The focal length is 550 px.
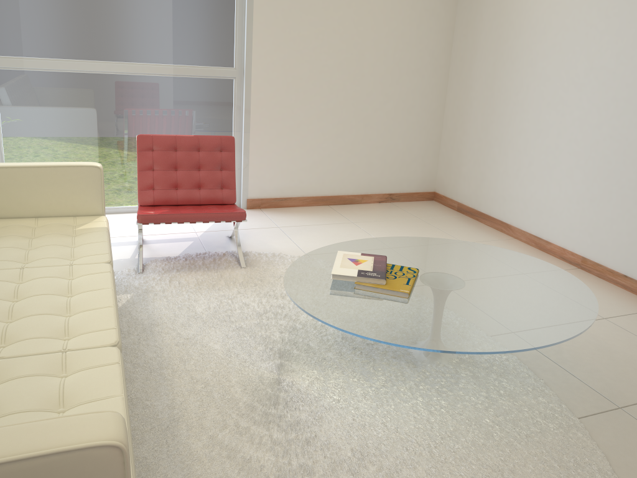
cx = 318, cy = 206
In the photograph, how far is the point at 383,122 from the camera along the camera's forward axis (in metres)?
5.45

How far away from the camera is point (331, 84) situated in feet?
16.9

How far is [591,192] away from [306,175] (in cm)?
247

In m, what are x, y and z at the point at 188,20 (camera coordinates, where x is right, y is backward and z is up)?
(-1.08, -4.59, 1.55)

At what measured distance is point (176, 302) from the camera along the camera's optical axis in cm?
317

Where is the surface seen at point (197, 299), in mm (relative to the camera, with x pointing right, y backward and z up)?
(-709, -3228, -546)

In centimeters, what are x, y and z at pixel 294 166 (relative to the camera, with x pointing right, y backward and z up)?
(-23, -522, 38)

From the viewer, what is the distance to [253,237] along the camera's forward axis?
14.4ft

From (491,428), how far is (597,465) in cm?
39

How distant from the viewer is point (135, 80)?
4.56m

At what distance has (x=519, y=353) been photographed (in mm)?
2864

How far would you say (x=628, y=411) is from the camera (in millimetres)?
2433

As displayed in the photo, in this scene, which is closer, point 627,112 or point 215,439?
point 215,439

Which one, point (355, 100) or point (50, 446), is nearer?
point (50, 446)

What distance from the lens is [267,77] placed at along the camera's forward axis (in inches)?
193

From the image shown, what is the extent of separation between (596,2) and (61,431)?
4.25m

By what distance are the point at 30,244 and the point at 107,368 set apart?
4.28 feet

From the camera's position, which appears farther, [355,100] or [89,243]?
[355,100]

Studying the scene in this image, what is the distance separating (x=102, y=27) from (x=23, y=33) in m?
0.57

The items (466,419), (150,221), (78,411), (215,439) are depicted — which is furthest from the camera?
(150,221)

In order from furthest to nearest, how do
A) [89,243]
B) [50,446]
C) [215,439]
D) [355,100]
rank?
[355,100] → [89,243] → [215,439] → [50,446]

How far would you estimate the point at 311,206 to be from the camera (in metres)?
5.37

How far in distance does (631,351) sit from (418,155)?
10.2ft
